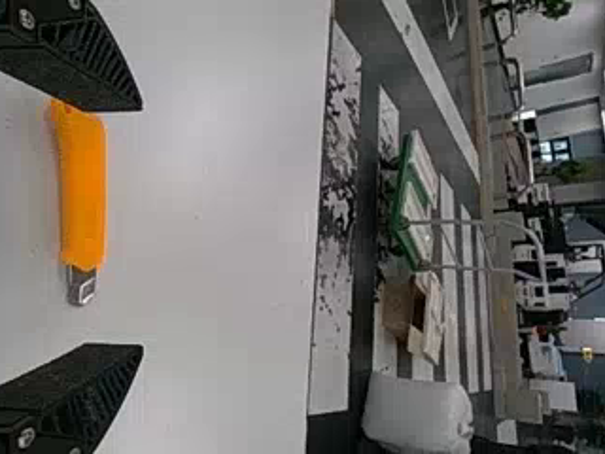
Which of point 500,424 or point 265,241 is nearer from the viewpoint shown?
point 265,241

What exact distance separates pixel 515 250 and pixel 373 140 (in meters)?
6.871

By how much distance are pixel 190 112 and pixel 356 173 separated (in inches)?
88.59

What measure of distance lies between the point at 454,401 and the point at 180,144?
88.27 inches

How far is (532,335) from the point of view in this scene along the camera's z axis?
28.023ft

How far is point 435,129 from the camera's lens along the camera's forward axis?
4.504 m

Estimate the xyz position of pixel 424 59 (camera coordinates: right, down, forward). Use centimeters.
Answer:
(132.2, -182.2, 447.5)

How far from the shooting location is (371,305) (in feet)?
8.501

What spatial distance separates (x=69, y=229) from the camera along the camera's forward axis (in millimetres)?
284

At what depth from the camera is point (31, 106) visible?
28.2cm

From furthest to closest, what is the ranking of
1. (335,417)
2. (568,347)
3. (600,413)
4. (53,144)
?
(568,347) > (600,413) > (335,417) > (53,144)

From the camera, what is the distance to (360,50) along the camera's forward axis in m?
2.872

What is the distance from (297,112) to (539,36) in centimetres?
1233.1

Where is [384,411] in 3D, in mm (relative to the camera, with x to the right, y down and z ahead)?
(446, 1006, 2247)

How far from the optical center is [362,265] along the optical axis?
254.2 cm

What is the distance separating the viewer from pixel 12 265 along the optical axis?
0.263m

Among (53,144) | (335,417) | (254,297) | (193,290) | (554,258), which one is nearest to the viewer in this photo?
(53,144)

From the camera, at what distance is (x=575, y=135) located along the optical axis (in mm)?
11949

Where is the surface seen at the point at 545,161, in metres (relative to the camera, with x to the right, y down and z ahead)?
(7.270, -1.959, 12.416)

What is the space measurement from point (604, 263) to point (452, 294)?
8.889 metres

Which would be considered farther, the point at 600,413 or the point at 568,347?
the point at 568,347

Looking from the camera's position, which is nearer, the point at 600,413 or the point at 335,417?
the point at 335,417

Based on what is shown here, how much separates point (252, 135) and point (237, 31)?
0.419 feet
